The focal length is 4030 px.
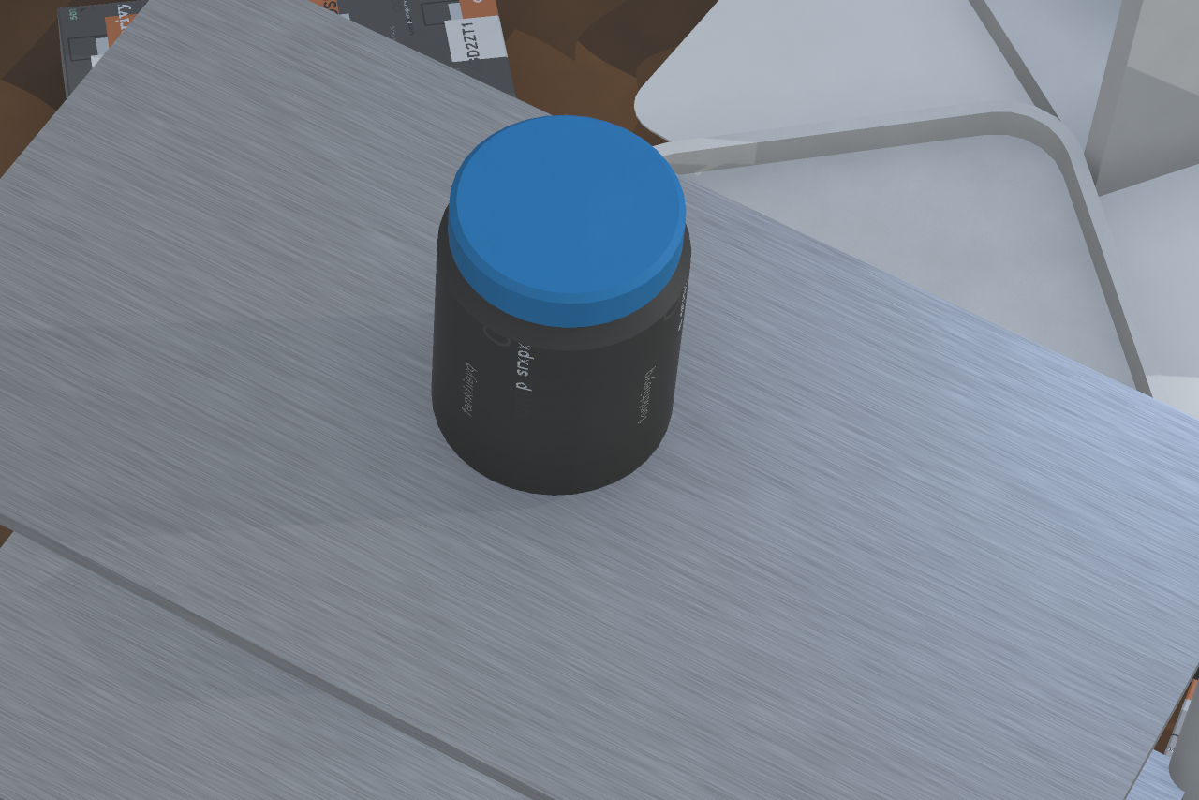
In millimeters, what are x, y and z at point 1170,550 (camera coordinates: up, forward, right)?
(-44, 1168, 165)

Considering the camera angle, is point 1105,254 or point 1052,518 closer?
point 1052,518

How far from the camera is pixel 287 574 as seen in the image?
114.6 cm

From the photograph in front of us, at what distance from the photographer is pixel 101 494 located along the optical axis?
1158 millimetres

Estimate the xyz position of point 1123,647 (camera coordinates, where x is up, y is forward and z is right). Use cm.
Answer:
(-7.1, 114.8, 14.9)

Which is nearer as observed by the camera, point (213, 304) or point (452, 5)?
point (213, 304)

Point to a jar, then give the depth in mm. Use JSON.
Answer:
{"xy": [559, 304], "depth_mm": 1089}

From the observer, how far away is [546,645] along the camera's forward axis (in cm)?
113.8

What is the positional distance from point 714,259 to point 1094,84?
0.54m

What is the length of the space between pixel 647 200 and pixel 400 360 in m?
0.12

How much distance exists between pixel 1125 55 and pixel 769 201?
163 mm

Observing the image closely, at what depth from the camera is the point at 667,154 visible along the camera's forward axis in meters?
1.68

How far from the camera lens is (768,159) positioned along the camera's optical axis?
1700 millimetres

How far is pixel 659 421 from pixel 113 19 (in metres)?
0.59

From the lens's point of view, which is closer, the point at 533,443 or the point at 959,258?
the point at 533,443

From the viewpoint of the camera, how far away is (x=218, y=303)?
1199 mm

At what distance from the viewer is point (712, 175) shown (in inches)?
66.78

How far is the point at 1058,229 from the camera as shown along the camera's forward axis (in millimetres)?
1690
